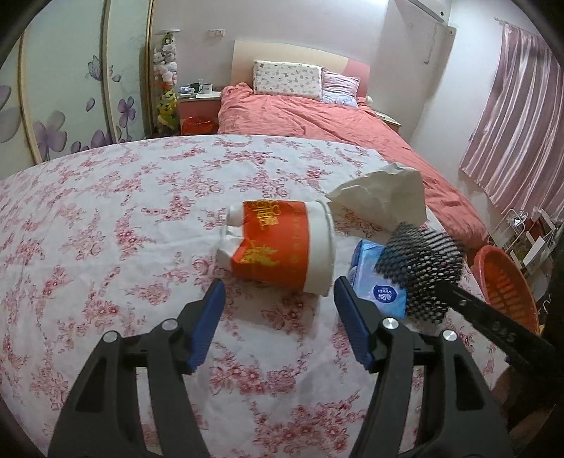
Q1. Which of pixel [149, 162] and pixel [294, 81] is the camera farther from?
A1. pixel [294, 81]

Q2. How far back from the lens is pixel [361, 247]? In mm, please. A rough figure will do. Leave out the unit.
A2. 181

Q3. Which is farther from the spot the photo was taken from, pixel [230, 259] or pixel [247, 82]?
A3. pixel [247, 82]

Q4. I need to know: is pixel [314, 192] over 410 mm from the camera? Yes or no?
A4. No

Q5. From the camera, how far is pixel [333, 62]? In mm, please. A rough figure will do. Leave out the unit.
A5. 1637

